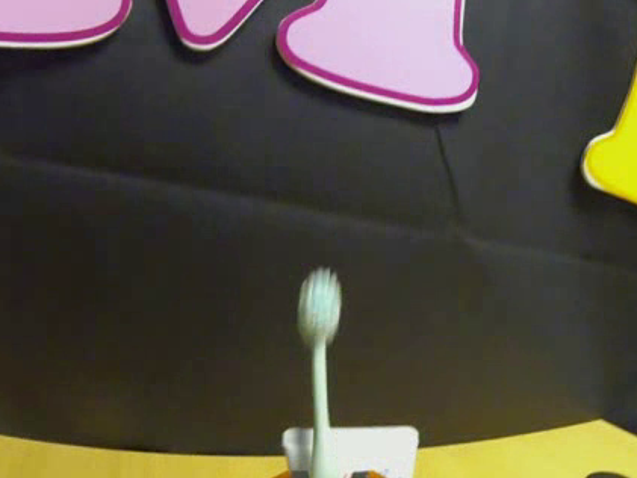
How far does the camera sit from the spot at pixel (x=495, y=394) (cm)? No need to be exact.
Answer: 41 centimetres
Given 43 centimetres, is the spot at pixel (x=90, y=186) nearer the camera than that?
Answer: Yes
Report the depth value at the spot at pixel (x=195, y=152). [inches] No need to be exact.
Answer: 12 inches
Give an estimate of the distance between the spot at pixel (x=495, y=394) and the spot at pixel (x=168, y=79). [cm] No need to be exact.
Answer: 40 centimetres
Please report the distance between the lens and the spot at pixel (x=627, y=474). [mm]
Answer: 370 millimetres
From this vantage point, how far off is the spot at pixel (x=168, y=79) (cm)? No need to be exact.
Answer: 27 centimetres
